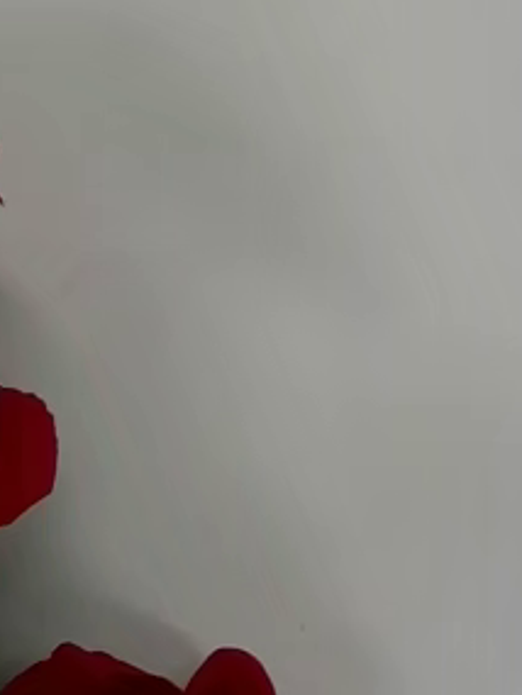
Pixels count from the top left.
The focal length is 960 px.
<question>Find the depth of the surface at (x=110, y=530). Report lengths in centimetres. Leave out the unit.</question>
<answer>14.9</answer>
<question>Measure the surface at (x=430, y=54) to the surface at (x=110, y=530), straight line. Report lengths in centimetres. Leave out the unit.</question>
<answer>9.4</answer>
<question>Measure the surface at (x=498, y=6) to the surface at (x=350, y=435), straight line. Report lengths in centimetres. Leave out the unit.</question>
<answer>7.7</answer>
<question>From the viewpoint of this shot, is the surface at (x=130, y=347) under 20 centimetres away?</question>
<answer>Yes.</answer>
<question>Let me know whether the surface at (x=474, y=247) is farther from the camera than 8 centimetres.</question>
<answer>Yes.</answer>
